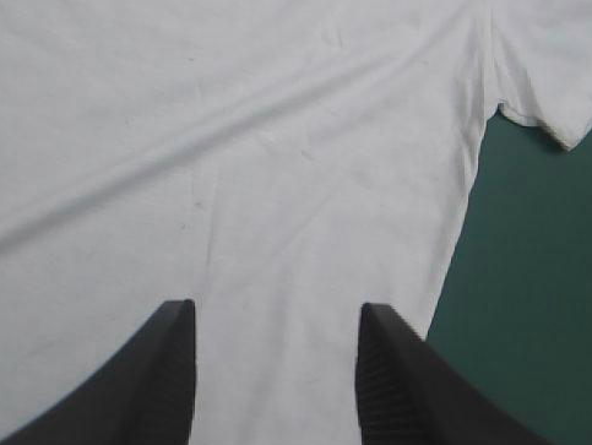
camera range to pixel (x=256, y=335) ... 338 mm
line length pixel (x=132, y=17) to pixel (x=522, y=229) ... 269 mm
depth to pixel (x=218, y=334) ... 332 mm
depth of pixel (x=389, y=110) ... 373 mm
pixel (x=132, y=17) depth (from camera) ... 342 mm
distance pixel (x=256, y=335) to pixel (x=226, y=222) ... 65 mm
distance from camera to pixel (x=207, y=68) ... 349 mm
